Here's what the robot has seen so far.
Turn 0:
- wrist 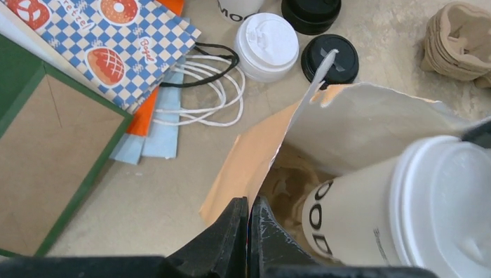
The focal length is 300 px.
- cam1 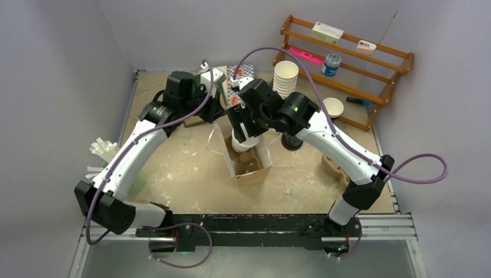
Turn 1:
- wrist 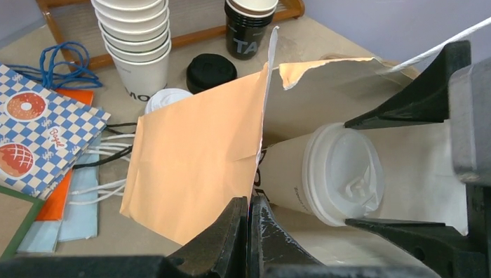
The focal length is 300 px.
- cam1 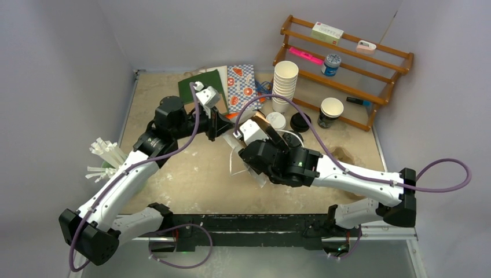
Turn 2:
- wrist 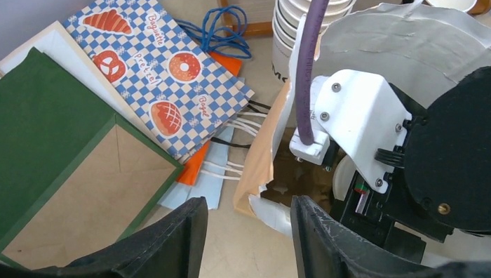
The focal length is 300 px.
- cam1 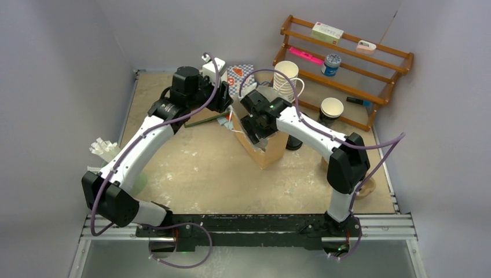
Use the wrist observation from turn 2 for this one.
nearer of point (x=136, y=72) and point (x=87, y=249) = point (x=87, y=249)
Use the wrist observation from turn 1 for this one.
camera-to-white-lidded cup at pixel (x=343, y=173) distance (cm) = 24.5
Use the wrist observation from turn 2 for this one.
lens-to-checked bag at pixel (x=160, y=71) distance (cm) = 43.8
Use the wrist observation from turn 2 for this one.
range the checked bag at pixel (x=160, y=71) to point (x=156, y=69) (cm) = 0.8
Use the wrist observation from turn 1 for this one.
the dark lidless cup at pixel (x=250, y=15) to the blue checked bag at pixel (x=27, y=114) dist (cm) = 35.7
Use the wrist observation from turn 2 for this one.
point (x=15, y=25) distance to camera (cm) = 45.6
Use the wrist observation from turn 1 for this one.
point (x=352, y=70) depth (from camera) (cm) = 19.0
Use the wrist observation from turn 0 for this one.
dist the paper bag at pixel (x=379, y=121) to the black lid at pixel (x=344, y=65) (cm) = 28.4
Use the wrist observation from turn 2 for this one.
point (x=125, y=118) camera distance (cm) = 41.4
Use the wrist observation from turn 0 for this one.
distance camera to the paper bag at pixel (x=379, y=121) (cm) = 19.2
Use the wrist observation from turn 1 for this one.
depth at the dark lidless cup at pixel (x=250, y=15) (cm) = 50.4
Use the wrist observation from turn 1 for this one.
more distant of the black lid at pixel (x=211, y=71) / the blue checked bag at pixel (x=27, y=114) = black lid
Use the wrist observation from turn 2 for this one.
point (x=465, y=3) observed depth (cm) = 39.5
